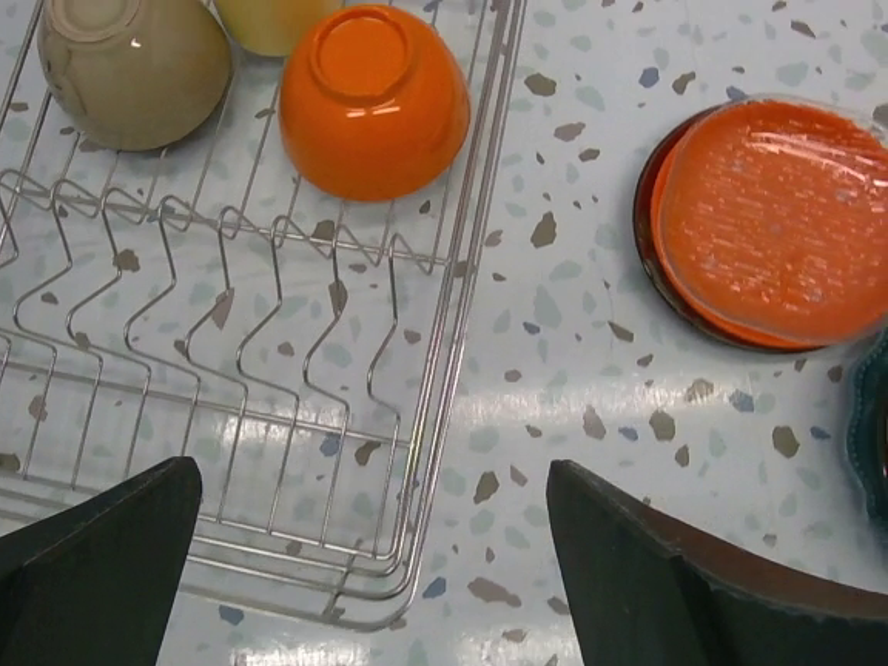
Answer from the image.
**Would the gripper fingertips be able to reach the orange bowl located at (x=375, y=104) by moving at most 4 inches in a straight line?**
No.

**Which way along the image's horizontal axis does the rack located at (x=114, y=312) need to go to meet the orange plate located at (x=770, y=216)? Reply with left or right.**
right

**Picture-wise, does getting the orange plate located at (x=770, y=216) to the orange bowl located at (x=375, y=104) require moving it down or up?**
up

**The orange bowl located at (x=375, y=104) stays where it is. Does the rack located at (x=114, y=312) need to move up or down in the image to get there?**
up

**Would the fingertips end up short of the orange plate located at (x=770, y=216) if the gripper moved forward exactly 22 inches?**
No.

